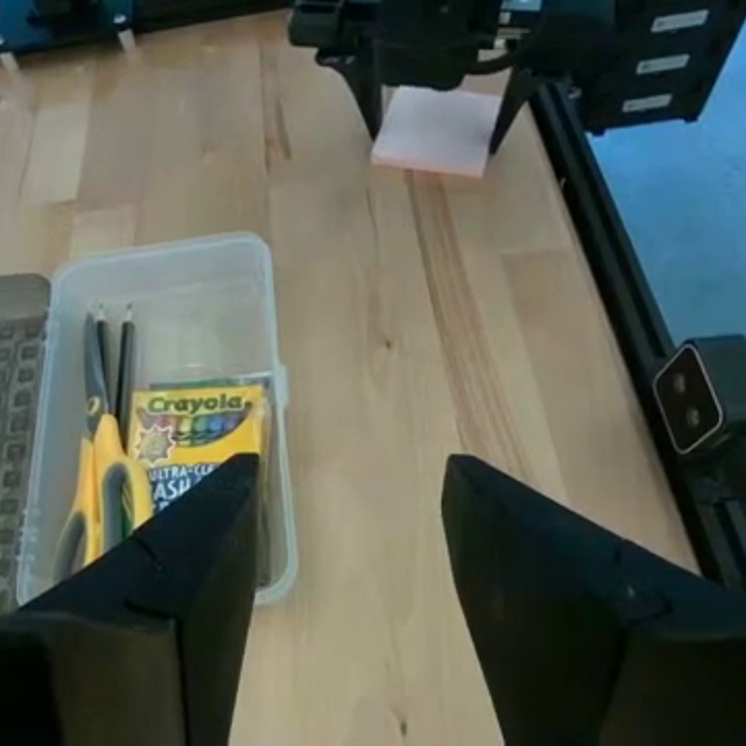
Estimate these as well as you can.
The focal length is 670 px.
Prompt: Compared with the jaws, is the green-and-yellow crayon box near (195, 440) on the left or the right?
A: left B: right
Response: A

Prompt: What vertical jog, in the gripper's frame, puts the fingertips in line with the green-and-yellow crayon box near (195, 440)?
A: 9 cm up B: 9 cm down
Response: B

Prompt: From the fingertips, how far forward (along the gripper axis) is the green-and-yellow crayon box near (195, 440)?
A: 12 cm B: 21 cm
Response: B

